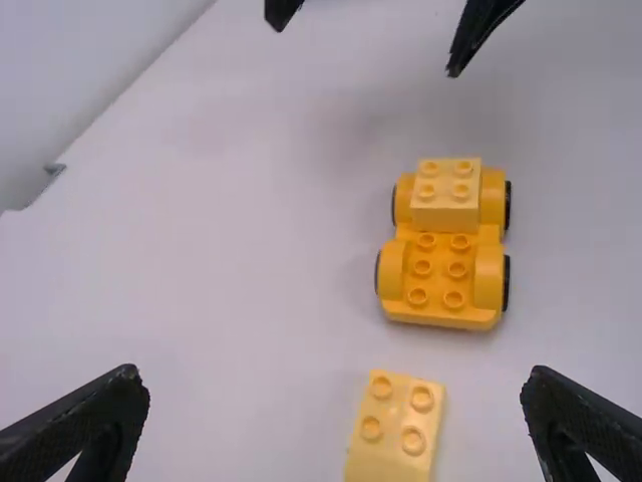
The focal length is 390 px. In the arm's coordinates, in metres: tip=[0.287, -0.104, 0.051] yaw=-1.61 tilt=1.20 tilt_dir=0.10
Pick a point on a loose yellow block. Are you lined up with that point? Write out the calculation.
Loose yellow block: pixel (393, 427)
Going straight down, the gripper lands at: (396, 455)
Offset right in the picture ≈ 0.001 m
Offset up in the picture ≈ 0.010 m
Picture right, in the arm's axes = (cos(yaw), sin(yaw)) = (cos(-1.61), sin(-1.61)) = (-0.039, -0.999)
Picture up, in the arm's axes = (-sin(yaw), cos(yaw)) = (0.999, -0.039)
Move = offset right · picture right + offset up · picture up = 0.001 · (-0.039, -0.999) + 0.010 · (0.999, -0.039) = (0.010, -0.001) m
Goal = tip + move = (0.287, -0.104) + (0.010, -0.001) = (0.297, -0.105) m
Length of the move = √(0.010² + (-0.001)²) = 0.010 m
Lined up (within 0.02 m)? 0.010 < 0.02, so yes
